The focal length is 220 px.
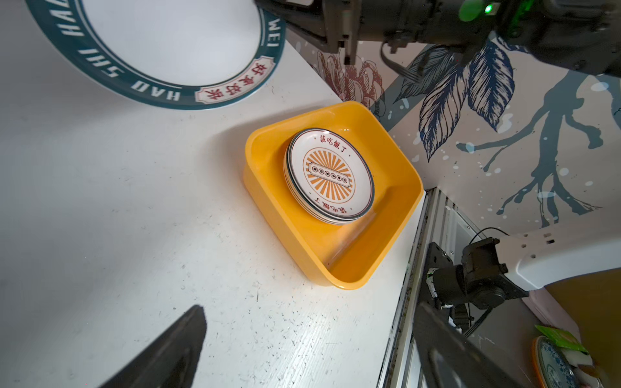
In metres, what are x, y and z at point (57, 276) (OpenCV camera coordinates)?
(-0.235, 0.077, 0.203)

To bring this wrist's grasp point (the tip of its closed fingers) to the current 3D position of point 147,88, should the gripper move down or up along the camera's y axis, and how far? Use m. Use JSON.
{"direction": "up", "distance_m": 0.121}

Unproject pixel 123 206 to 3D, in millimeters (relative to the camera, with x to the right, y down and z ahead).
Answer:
(-215, 19, 252)

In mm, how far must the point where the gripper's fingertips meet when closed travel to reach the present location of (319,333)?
246

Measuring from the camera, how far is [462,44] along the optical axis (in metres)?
0.187

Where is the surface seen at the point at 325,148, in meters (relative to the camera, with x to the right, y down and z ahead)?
(0.032, -0.073, 0.426)

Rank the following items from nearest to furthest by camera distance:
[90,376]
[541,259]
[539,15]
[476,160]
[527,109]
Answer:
[539,15], [90,376], [541,259], [527,109], [476,160]

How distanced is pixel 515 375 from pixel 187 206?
2.295ft

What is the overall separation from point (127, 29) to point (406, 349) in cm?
50.4

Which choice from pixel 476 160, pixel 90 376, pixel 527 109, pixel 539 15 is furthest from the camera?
pixel 476 160

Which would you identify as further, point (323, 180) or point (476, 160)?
point (476, 160)

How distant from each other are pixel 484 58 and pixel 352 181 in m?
0.377

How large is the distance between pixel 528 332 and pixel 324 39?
0.789 m

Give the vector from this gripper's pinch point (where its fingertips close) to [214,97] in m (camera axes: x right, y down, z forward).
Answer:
(-0.078, -0.122, 0.088)

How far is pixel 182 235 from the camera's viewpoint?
0.269 m

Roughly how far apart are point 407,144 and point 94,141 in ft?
2.207

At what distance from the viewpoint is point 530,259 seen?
0.303 m

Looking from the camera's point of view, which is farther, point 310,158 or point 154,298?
point 310,158

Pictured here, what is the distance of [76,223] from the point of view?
0.225 meters

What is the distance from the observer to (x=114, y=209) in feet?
0.810

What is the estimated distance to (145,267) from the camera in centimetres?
23.8

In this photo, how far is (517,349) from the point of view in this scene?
49.4 centimetres

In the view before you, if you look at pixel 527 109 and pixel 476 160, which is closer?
pixel 527 109

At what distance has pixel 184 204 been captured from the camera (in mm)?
286

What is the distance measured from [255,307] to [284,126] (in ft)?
0.801

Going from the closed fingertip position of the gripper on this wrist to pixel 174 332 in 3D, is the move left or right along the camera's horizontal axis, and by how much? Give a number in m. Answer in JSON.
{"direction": "left", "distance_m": 0.046}

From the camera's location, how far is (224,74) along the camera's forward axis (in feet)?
0.639
